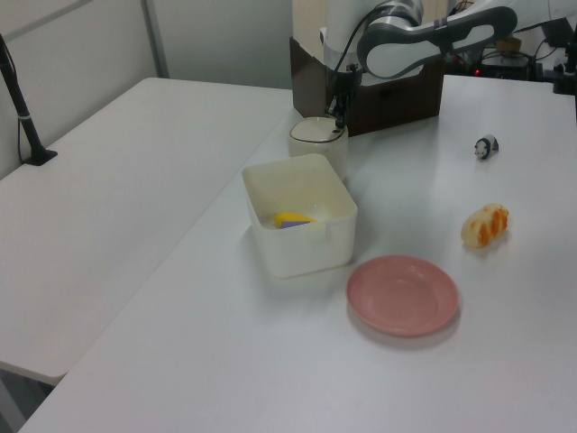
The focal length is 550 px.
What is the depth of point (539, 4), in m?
0.870
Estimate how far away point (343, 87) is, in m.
1.131
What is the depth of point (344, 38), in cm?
103.3
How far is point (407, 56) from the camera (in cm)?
93.6
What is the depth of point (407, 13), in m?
0.972
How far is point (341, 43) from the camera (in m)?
1.045
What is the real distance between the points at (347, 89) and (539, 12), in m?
0.385
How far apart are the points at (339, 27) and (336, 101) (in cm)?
17.9
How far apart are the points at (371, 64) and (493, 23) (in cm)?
20.4
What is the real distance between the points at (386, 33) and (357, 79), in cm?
20.4
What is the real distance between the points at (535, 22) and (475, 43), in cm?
10.2
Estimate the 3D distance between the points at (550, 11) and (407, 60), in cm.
23.0
